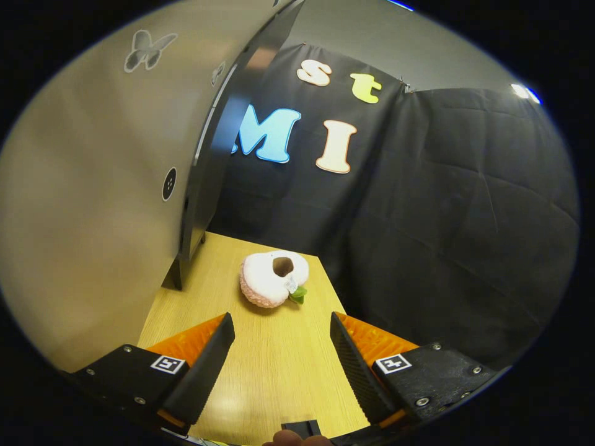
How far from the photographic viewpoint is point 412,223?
729mm

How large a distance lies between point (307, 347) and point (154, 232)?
0.376 meters

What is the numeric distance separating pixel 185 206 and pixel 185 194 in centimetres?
2.4

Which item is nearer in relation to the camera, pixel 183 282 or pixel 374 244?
pixel 183 282

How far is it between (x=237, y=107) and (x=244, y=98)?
0.222ft

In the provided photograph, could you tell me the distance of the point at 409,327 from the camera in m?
0.580

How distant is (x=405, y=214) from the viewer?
30.12 inches

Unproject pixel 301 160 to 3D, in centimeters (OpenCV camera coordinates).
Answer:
(2.1, -31.2, 84.1)

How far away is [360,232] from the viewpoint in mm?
916

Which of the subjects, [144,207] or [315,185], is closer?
[144,207]

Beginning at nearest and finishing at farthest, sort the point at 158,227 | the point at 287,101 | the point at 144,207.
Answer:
the point at 144,207 → the point at 158,227 → the point at 287,101

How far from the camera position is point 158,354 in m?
0.062

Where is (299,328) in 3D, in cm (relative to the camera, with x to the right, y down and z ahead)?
(0.8, 26.7, 38.7)

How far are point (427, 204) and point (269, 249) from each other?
66.7 cm

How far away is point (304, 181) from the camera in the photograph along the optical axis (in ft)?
2.825

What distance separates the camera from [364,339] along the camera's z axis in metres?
0.097

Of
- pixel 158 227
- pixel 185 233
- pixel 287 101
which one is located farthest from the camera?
pixel 287 101

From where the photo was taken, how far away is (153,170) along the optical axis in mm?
140

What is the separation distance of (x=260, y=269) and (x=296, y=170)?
57.7cm

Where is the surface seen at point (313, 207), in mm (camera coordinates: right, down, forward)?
(75, -78, 895)

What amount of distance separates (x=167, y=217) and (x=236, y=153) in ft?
2.039

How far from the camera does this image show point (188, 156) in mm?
228
